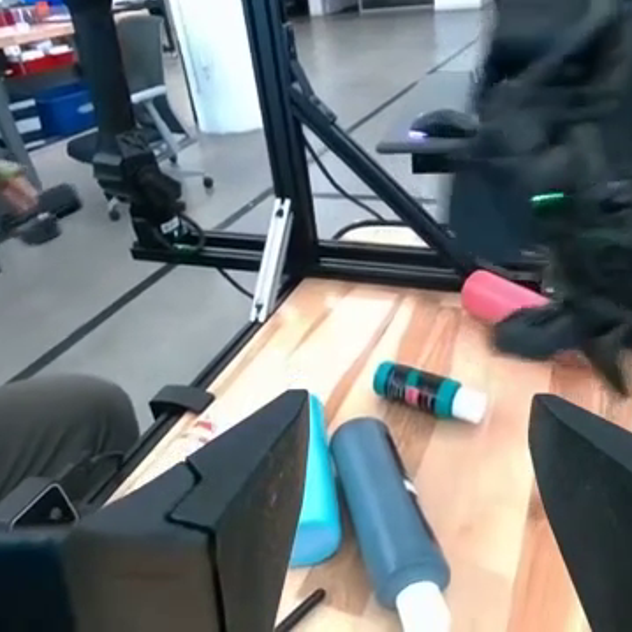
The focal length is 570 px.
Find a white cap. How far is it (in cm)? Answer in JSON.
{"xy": [419, 594], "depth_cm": 33.3}
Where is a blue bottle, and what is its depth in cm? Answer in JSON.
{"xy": [321, 529], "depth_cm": 37.6}
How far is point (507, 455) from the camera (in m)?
0.46
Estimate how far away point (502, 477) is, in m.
0.45
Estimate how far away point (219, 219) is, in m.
3.19
